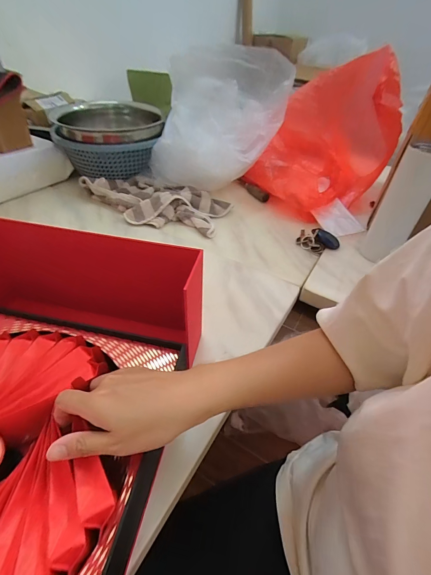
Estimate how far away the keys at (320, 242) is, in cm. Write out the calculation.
Edge pixels: (300, 230), (338, 249)
Real span ≈ 8.9 cm
Span in the image = √((338 - 300)² + (249 - 230)²) = 42 px
Focal length ≈ 290 px
Depth = focal length × real span / span in the image = 290 × 8.9 / 42 = 61.5 cm
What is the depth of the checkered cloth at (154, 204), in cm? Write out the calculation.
Edge pixels: (78, 182), (231, 208)
Real span ≈ 36.7 cm
Span in the image = √((231 - 78)² + (208 - 182)²) = 155 px
Depth = focal length × real span / span in the image = 290 × 36.7 / 155 = 68.7 cm
